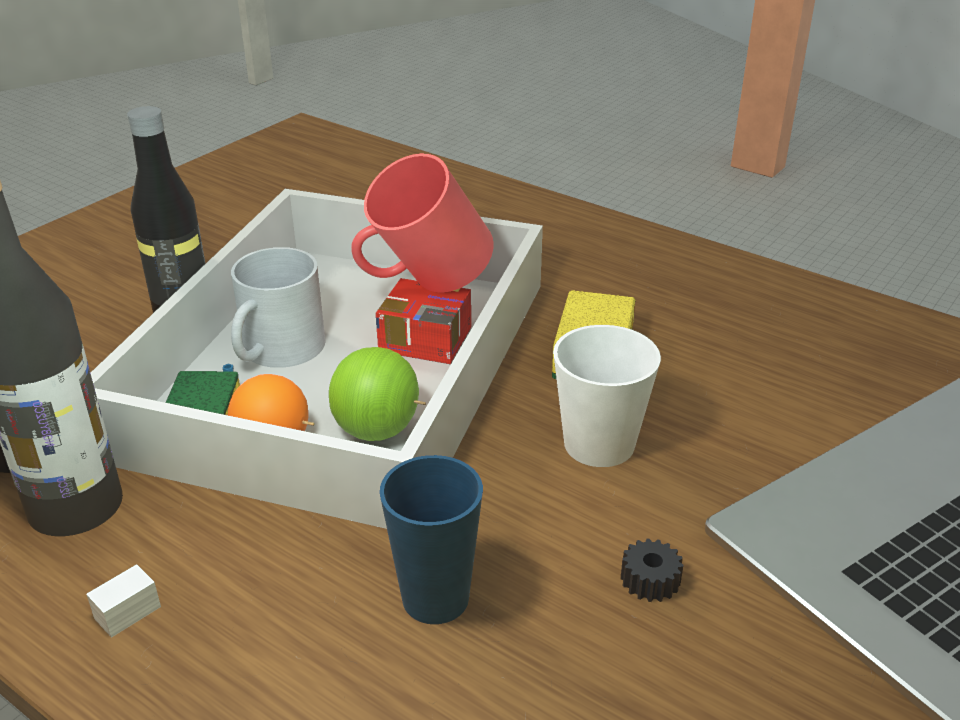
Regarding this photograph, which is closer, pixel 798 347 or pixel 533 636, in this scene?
pixel 533 636

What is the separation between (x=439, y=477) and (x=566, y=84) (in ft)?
10.355

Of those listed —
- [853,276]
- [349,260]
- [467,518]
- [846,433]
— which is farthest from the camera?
[853,276]

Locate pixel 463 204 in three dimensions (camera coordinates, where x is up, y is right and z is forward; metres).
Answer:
(0.146, -0.016, 0.973)

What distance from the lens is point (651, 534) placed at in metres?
0.826

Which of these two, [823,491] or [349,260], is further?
[349,260]

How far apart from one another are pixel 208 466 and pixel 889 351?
665 mm

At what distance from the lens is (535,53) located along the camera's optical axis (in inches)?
156.10

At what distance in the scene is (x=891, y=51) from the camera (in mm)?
3437

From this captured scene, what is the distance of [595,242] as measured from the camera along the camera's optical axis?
4.002ft

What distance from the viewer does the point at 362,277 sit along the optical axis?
45.24 inches

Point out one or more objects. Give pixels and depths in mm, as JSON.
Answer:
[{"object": "block", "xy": [124, 600], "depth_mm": 737}, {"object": "mug", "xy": [277, 312], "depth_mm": 973}]

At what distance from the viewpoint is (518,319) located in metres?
1.061

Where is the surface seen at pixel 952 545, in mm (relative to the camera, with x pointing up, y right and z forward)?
(-143, 364, 798)

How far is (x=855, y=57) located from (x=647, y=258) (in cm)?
279.1

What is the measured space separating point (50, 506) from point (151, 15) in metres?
3.369

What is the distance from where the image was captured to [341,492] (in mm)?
825

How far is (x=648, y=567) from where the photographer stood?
769 mm
